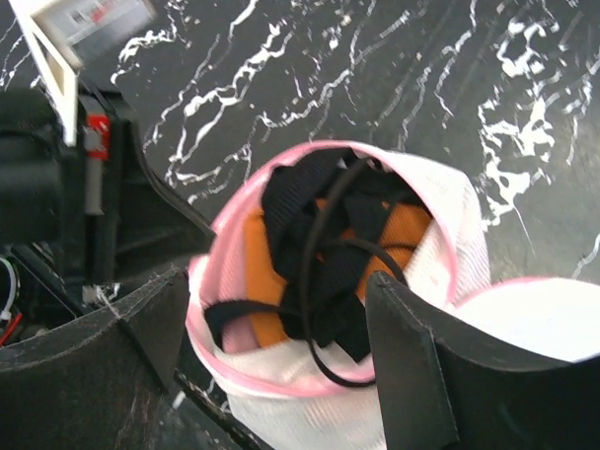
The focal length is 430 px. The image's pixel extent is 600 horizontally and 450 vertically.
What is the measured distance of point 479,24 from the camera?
30.6cm

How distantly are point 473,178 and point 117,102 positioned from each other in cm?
22.0

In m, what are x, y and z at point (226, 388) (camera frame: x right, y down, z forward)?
(-0.039, 0.086, 0.224)

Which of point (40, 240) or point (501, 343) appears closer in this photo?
point (501, 343)

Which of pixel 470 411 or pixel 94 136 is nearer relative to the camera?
pixel 470 411

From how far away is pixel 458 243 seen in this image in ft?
0.68

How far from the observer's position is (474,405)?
0.199 ft

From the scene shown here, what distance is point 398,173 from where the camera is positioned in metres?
0.21

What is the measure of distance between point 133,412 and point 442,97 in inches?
11.13

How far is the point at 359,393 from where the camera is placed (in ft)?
0.72

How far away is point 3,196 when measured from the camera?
0.18 m

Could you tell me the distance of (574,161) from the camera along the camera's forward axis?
267mm

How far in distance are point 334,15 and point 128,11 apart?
21.6cm

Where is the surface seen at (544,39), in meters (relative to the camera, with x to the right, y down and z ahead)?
(0.165, -0.125, 0.289)

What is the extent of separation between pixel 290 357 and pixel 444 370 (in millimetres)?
156

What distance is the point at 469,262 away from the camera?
0.694 ft

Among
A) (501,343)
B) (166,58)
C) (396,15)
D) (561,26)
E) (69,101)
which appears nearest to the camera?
(501,343)

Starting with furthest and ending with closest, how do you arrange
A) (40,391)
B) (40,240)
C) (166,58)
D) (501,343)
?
(166,58) > (40,240) > (501,343) > (40,391)

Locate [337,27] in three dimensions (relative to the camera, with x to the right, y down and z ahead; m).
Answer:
(0.030, -0.159, 0.343)

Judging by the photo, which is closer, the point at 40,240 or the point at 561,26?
the point at 40,240

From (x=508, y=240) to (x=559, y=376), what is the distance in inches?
9.87

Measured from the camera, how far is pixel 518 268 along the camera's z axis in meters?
0.27

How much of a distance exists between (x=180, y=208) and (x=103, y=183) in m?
0.06
